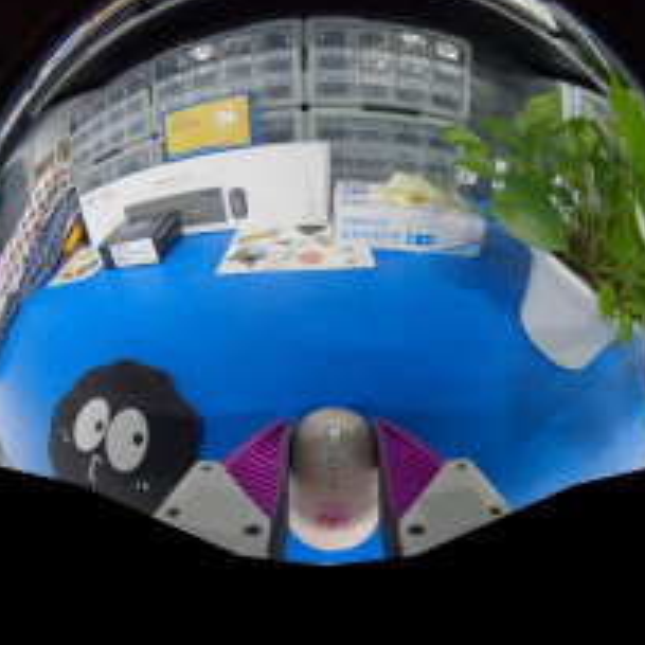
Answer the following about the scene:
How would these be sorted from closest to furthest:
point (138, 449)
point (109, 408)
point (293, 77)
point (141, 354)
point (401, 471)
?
point (401, 471)
point (138, 449)
point (109, 408)
point (141, 354)
point (293, 77)

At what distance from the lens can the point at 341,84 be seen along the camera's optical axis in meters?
0.319

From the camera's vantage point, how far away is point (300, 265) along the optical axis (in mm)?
359

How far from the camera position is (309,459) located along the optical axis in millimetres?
130

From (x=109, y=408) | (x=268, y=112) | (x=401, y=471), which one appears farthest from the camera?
(x=268, y=112)

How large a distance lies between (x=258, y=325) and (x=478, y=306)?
254 millimetres

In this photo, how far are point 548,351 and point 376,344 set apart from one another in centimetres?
19.9

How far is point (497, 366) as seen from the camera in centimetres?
23.4

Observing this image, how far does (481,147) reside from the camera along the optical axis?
201mm

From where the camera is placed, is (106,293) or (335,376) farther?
(106,293)

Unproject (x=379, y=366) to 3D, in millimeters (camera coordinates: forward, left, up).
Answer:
(243, -51, -40)

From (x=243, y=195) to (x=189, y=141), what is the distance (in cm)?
13.6

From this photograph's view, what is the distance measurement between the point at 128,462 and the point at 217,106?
1.491 ft

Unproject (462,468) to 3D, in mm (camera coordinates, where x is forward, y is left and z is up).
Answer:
(90, -56, -59)

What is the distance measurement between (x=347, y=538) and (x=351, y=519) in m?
0.016

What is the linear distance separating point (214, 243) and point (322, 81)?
1.074 ft

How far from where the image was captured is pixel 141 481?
156mm

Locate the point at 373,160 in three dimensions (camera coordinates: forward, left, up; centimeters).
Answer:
(42.2, -8.8, 28.3)

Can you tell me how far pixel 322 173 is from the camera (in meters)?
0.376

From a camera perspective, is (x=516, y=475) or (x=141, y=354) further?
(x=141, y=354)

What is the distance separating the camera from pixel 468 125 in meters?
0.458

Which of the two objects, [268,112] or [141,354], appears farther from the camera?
[268,112]

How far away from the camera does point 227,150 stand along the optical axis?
1.140 feet
